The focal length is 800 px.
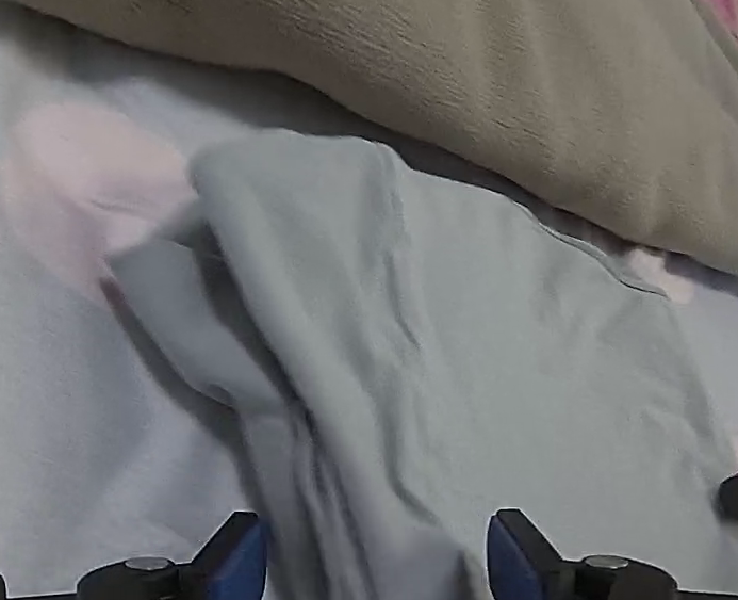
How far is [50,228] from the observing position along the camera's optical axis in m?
0.174

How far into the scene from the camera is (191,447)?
0.170 meters

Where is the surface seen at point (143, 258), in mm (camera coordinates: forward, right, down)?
(169, -49, -9)

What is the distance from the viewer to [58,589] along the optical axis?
5.32 inches

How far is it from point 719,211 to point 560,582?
0.370 m

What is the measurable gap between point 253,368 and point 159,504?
0.037 m

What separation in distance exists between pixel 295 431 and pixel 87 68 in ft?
0.405

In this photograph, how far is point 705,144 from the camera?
0.410 meters

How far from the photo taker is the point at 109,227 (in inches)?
7.32

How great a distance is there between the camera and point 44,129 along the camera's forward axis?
0.186 meters

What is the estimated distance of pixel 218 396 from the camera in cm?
15.8

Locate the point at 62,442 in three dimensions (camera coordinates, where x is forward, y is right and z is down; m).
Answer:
(0.151, -0.062, 0.028)

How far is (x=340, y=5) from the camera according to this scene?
22.3 centimetres

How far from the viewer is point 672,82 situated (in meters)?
0.397

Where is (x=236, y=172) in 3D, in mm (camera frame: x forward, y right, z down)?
(164, -27, -27)
